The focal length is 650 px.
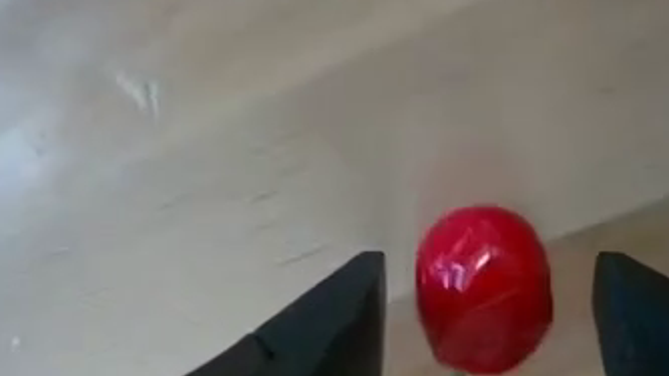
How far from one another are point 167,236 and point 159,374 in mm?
35

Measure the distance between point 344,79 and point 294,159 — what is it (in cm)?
1.6

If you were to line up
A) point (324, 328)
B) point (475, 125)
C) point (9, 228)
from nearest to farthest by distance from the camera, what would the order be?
point (324, 328), point (475, 125), point (9, 228)

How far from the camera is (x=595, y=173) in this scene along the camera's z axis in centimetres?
9.9

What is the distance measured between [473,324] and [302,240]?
0.034 meters

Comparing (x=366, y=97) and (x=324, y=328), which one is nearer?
(x=324, y=328)

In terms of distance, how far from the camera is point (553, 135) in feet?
0.318

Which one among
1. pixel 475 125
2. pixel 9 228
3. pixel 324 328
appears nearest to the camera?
pixel 324 328

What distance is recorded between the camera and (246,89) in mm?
101

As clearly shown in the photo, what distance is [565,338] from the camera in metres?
0.119

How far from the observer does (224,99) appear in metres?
0.102

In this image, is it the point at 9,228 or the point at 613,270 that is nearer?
the point at 613,270

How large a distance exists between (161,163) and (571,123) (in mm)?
65

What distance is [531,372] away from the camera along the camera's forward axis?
125 mm

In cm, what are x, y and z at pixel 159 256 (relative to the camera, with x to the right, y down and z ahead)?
(-3.0, 1.2, 12.0)

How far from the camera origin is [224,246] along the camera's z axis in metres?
0.117

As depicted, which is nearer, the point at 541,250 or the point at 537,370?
the point at 541,250

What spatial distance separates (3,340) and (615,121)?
0.120m

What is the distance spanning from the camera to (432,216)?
108 mm

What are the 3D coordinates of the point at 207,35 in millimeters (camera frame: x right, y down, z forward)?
(-18, -22, 97)

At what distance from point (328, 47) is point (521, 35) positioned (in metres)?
0.028

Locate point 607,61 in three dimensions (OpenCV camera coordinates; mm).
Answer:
(40, -18, 89)

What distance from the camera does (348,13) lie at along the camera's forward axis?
92 millimetres
